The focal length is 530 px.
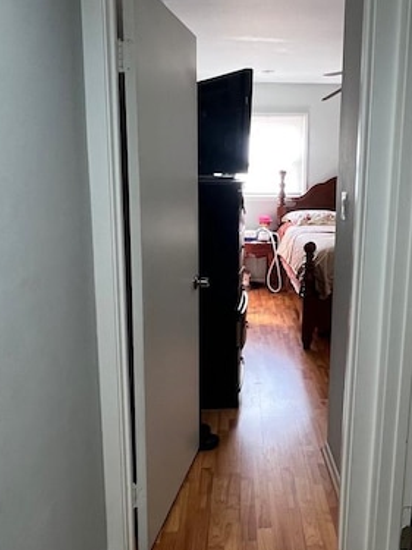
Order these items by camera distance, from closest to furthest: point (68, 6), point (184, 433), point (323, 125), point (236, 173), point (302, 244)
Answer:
point (68, 6), point (184, 433), point (236, 173), point (302, 244), point (323, 125)

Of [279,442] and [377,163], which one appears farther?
[279,442]

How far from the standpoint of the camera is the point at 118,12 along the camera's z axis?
160 cm

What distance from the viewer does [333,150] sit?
6.64 m

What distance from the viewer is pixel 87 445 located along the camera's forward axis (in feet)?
5.17

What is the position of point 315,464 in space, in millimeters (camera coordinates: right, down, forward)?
(548, 911, 2552)

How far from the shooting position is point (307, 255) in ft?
13.2

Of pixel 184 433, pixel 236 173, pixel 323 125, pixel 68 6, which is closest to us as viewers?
pixel 68 6

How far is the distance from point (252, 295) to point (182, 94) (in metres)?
3.86

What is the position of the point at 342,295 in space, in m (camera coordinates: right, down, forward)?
(0.60, 0.08, 2.25)

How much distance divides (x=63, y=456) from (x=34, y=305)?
17.0 inches

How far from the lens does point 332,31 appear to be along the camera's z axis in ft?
12.4

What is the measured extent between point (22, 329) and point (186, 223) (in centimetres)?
125

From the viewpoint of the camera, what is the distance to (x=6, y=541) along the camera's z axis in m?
1.06

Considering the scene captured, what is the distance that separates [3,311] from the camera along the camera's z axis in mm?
1040

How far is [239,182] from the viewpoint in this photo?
9.19ft

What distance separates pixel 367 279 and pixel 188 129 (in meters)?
1.07

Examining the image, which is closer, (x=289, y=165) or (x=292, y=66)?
(x=292, y=66)

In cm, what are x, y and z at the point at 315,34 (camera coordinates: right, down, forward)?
(85, -183, 387)

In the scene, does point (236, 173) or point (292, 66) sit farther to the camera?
point (292, 66)

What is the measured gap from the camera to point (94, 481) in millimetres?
1658

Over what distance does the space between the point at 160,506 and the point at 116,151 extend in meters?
1.36

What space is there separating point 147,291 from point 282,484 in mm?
1190
